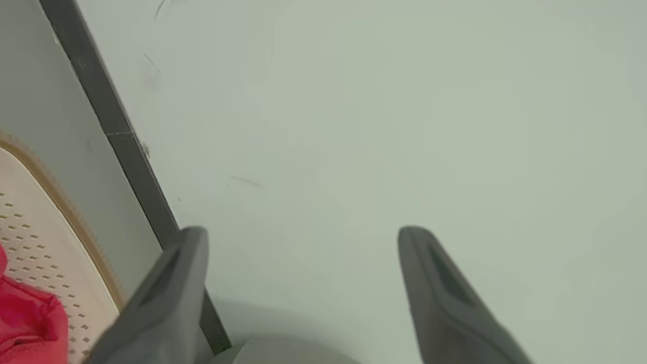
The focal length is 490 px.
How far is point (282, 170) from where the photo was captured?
2.155ft

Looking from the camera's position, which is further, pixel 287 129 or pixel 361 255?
pixel 361 255

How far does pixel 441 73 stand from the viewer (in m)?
0.531

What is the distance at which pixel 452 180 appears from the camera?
1.997 ft

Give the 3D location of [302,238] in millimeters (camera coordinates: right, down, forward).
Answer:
(-31, 84, 723)

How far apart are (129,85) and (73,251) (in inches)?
11.04

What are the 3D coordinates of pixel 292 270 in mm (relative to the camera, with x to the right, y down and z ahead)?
(-49, 141, 771)

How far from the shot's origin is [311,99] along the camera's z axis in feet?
1.917

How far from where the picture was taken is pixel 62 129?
59.2cm

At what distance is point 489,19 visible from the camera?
19.19 inches

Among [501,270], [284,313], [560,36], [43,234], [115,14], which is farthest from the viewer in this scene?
[284,313]

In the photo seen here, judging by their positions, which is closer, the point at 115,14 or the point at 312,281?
the point at 115,14

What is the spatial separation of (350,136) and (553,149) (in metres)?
0.235

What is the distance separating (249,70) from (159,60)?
0.387 feet

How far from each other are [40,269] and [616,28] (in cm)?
59.3

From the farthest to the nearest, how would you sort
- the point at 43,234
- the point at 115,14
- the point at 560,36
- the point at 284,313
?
the point at 284,313, the point at 115,14, the point at 560,36, the point at 43,234

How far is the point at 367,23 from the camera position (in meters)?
0.516

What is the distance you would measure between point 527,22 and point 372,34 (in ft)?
0.511

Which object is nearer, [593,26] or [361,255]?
[593,26]

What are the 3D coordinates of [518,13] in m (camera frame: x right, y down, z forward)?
(0.194, -0.168, 0.479)

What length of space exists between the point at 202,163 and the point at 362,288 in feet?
1.022

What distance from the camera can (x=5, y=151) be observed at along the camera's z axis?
1.142 ft

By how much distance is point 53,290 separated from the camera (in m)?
0.453
